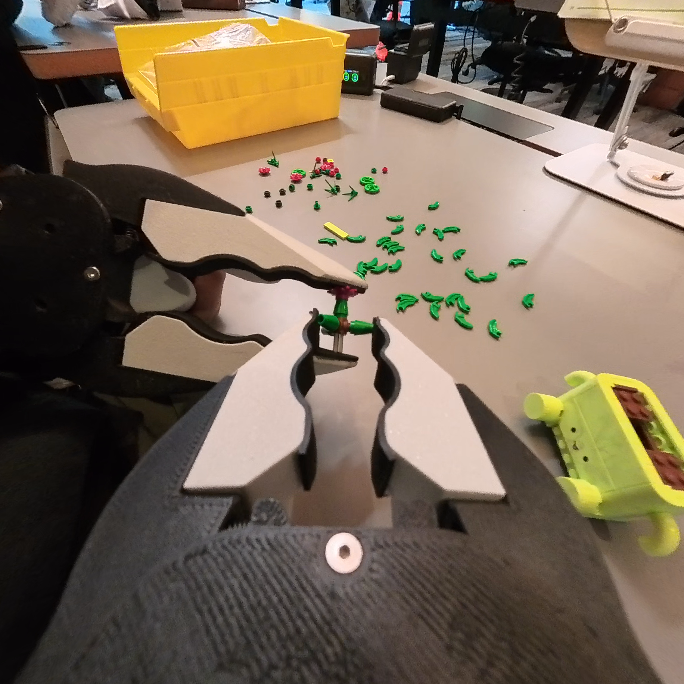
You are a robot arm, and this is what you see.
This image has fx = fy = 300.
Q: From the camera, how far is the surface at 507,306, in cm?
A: Approximately 25.4 cm.
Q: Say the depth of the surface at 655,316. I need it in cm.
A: Approximately 24.9 cm.
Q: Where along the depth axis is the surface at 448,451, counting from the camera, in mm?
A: Approximately 71 mm.
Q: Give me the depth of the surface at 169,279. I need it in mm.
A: Approximately 155 mm.
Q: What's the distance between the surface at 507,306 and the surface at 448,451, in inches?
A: Approximately 8.8 in.
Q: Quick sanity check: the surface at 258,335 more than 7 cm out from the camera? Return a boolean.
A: True
